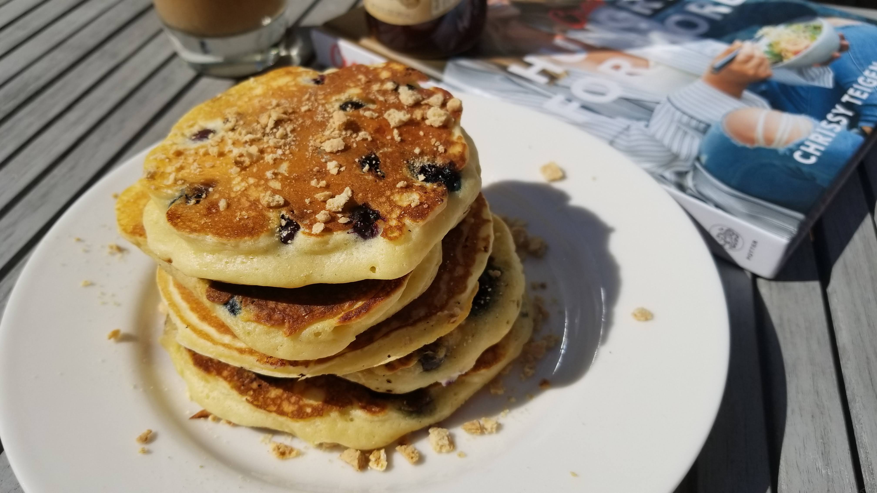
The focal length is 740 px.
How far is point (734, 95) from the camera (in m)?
0.34
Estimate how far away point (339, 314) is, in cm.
20.2
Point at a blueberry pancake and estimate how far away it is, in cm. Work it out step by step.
Location: (330, 397)
Endpoints: (190, 397), (519, 353)
Size in the image = √((519 - 190)² + (397 - 353)²) = 332 px
Actual size ≈ 10.2 cm
Depth = focal length · actual size / size in the image = 740 · 10.2 / 332 = 22.7 cm
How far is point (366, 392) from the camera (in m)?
0.23
